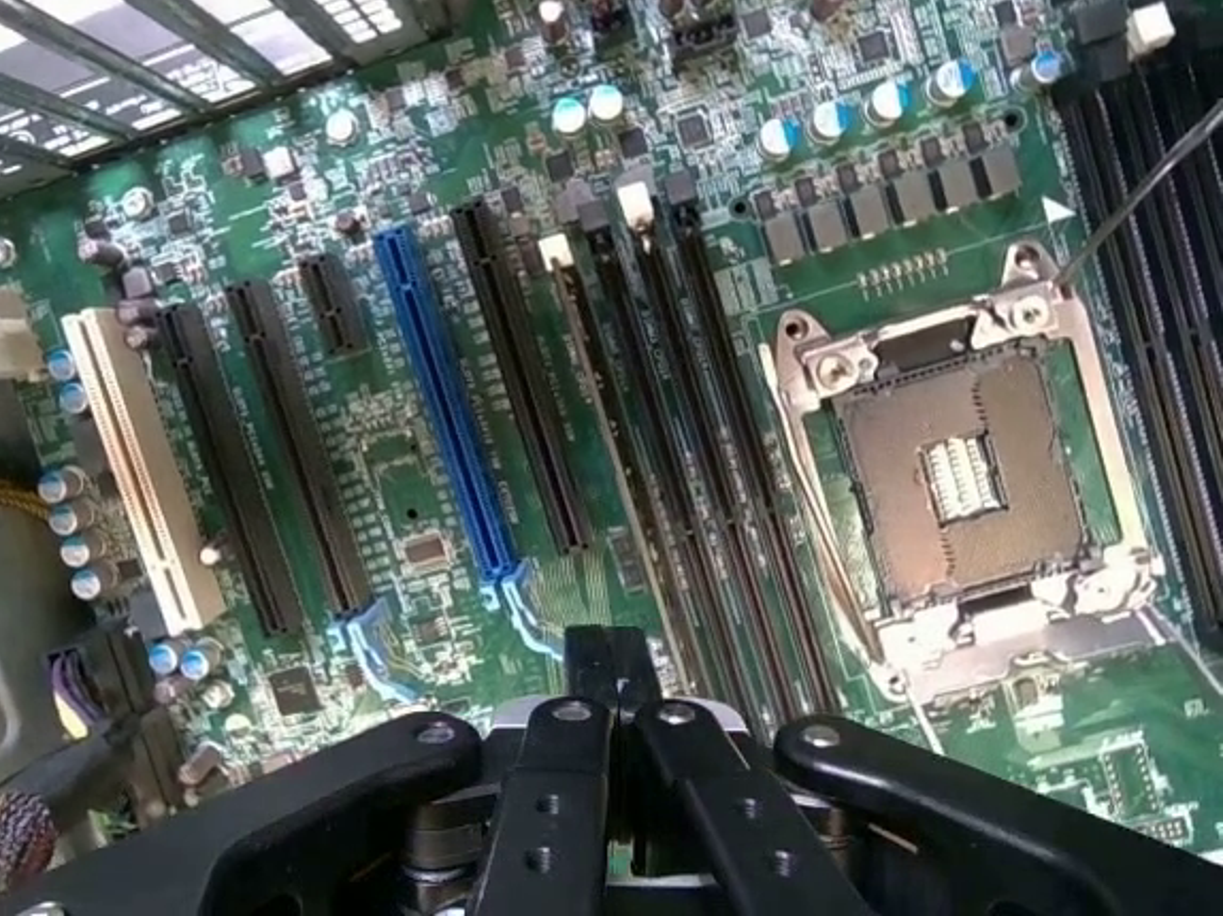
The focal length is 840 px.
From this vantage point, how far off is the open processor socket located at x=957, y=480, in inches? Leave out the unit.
8.1
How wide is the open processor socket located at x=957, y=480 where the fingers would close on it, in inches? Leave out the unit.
3.0
